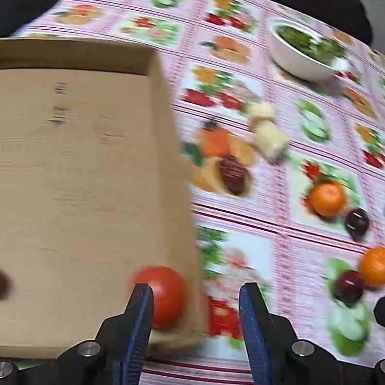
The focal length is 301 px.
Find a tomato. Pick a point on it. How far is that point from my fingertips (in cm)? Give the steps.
Where the fingertips would meet: pixel (194, 292), depth ~ 13.1 cm
Tomato: pixel (164, 294), depth ~ 15.8 cm
Ahead = object depth - fingertip depth = 15.8 - 13.1 = 2.7 cm
Right of the fingertips ~ -1.6 cm
Down from the fingertips ~ 0.9 cm
Total distance = sqrt(ahead**2 + right**2 + down**2) = sqrt(2.7**2 + (-1.6)**2 + 0.9**2) = 3.3 cm
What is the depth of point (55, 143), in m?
0.23
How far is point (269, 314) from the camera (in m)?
0.10
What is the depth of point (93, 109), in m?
0.26
